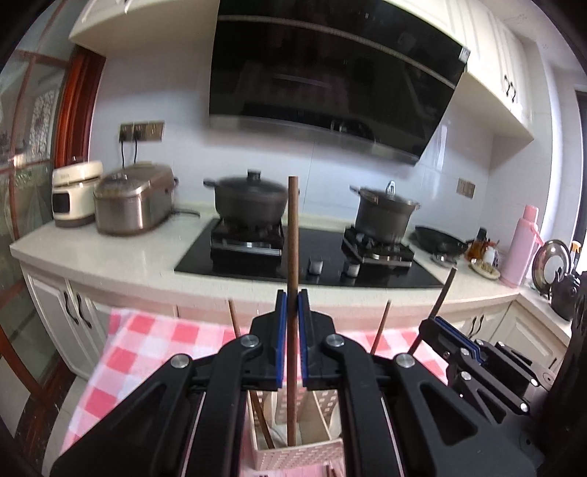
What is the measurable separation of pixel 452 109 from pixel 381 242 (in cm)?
97.1

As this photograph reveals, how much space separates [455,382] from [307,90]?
0.83 metres

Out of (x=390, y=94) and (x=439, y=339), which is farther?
(x=390, y=94)

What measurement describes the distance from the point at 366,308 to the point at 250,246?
0.36 metres

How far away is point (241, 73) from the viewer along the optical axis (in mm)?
594

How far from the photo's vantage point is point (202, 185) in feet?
3.01

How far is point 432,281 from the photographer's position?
630 mm

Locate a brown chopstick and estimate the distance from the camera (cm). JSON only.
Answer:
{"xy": [292, 257], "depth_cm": 12.4}

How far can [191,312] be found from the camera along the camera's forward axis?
0.46m

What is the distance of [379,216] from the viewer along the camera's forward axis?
27.16 inches

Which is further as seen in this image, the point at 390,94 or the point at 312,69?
the point at 390,94

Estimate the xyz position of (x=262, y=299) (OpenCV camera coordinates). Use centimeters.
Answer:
(-6.2, 11.8, 45.3)

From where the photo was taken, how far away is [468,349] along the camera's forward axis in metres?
0.11

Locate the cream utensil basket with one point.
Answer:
[294, 449]

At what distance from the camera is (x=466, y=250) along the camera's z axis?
0.94 m

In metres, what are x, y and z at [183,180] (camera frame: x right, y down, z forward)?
(-0.481, -0.271, 0.898)

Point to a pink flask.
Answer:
(522, 245)

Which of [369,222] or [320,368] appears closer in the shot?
[320,368]

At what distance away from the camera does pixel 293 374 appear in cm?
11.1

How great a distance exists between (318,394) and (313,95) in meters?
0.83
